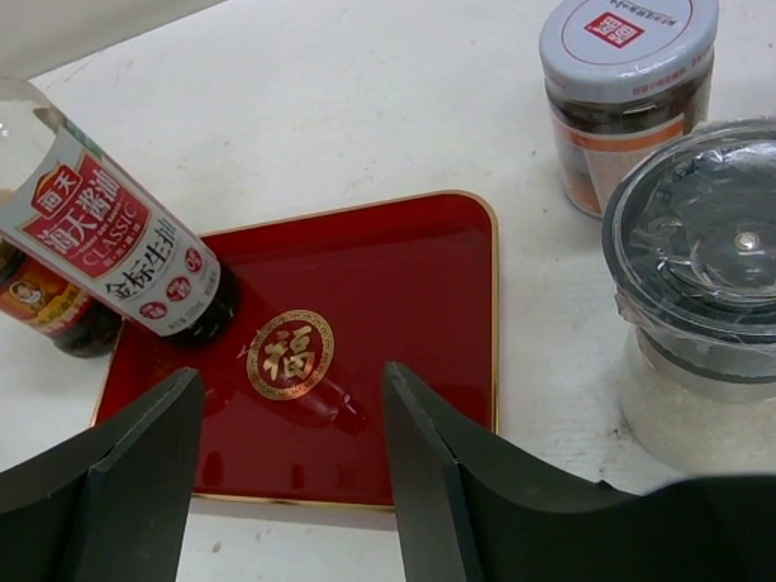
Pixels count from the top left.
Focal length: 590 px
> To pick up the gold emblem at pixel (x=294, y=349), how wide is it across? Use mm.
55 millimetres.
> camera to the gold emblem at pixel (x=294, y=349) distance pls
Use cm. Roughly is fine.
34 centimetres.
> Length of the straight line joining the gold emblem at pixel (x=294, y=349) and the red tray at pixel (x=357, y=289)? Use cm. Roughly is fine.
5 centimetres.
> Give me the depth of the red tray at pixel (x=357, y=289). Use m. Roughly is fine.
0.34 metres.
